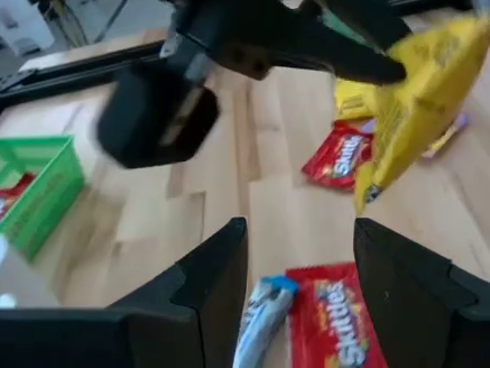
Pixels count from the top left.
Input: Should the end effector go left or right so it's aligned with the blue-and-silver bar at column 265, row 314?
Output: left
Input: How much must you move, and which ways, to put your fingers on the red packet at column 331, row 318 (millimetres)?
Output: 32 millimeters right, 122 millimeters down, 99 millimeters forward
Input: How far past the fingertips, in the pointing direction, is the blue-and-silver bar at column 265, row 314 (millimetres)?
Output: 99 millimeters
